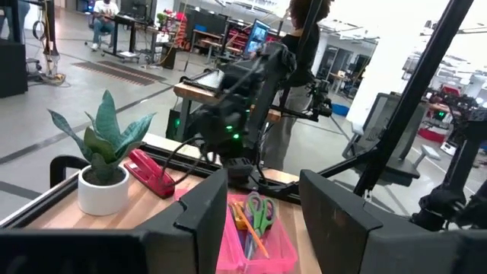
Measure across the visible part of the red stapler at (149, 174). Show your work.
True size ~ 6.2 cm
Opposite edges: (143, 183), (158, 165)
Size in the image = sqrt((158 - 143)**2 + (183 - 165)**2) = 23 px
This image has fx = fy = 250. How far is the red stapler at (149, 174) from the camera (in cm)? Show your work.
Depth = focal length * true size / size in the image = 250 * 6.2 / 23 = 67.4 cm
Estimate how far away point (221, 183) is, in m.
0.089
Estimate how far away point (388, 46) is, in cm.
439.0
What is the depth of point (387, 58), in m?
4.415
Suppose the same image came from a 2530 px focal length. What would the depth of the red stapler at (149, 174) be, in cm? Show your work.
Depth = focal length * true size / size in the image = 2530 * 6.2 / 23 = 682.0 cm
